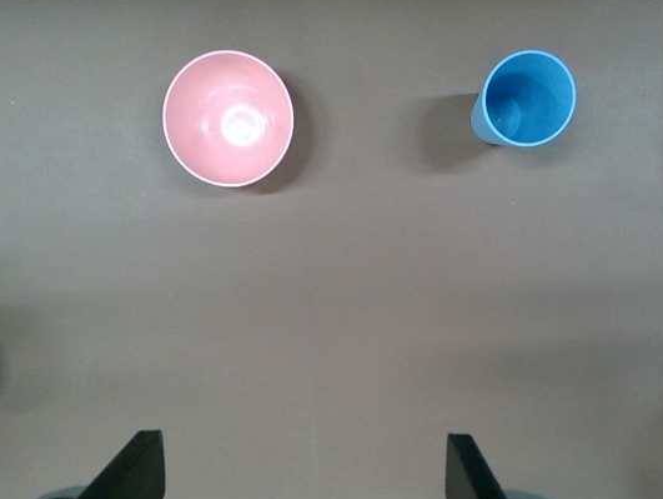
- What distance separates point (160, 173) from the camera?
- Estimated at 0.570 m.
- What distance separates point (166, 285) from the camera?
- Estimated at 0.584 m.
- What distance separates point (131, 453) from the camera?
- Estimated at 0.131 m.
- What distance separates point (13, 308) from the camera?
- Estimated at 0.599 m.
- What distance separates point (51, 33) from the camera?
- Estimated at 0.560 m.
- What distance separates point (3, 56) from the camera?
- Estimated at 0.566 m.
